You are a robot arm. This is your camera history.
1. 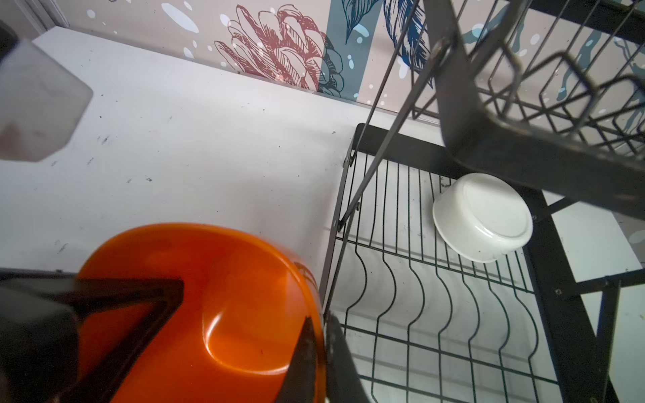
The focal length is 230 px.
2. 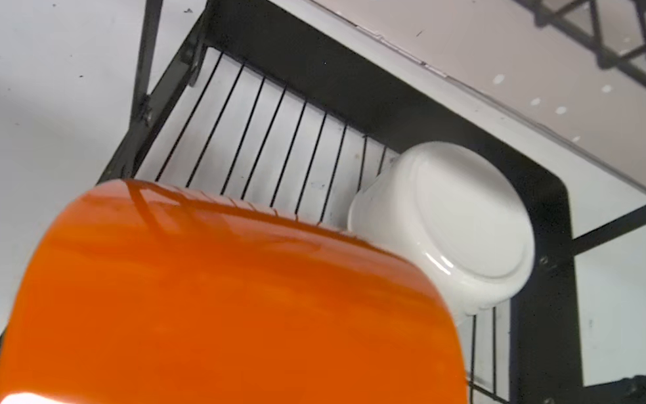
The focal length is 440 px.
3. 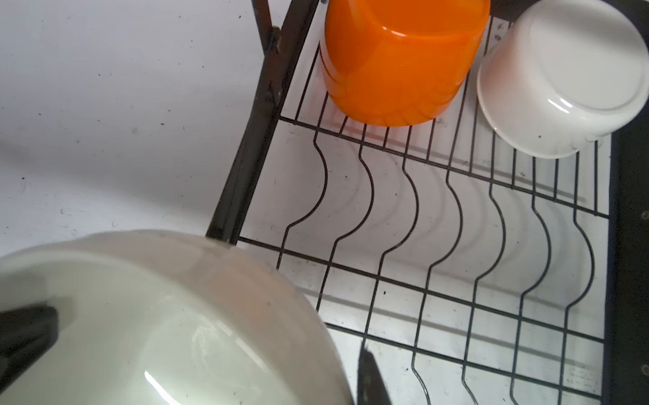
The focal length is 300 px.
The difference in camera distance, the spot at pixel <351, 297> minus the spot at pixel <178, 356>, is 93 mm.
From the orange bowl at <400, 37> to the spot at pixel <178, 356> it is 180 mm.
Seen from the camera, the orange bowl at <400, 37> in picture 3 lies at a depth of 165 mm.
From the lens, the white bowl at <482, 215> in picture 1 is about 275 mm away.
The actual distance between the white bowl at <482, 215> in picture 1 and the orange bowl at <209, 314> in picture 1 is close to 303 mm.
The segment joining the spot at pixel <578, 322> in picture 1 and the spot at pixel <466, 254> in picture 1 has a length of 118 mm.
